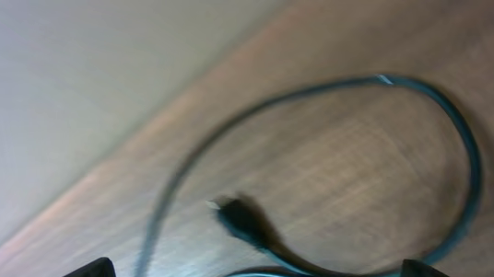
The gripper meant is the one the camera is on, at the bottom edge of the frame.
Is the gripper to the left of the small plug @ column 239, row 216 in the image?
No

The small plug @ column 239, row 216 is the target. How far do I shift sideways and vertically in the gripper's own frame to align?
Left 17 mm / down 52 mm

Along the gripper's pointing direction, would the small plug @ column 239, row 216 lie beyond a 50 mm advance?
Yes

